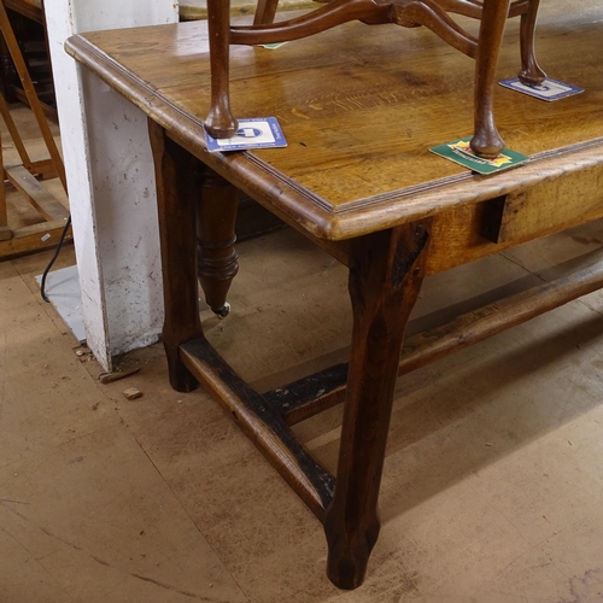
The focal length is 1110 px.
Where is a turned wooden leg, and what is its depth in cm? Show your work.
Location: (372, 390)
Edges: (343, 585), (393, 230)
Size in pixels = √((393 - 343)² + (585 - 230)²) = 359 px
Actual size ≈ 61.0 cm
Distance from the camera = focal length × actual size / size in pixels = 1110 × 61.0 / 359 = 188.6 cm
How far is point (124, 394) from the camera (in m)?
2.62
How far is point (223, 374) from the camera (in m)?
2.46
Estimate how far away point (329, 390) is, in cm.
239.5
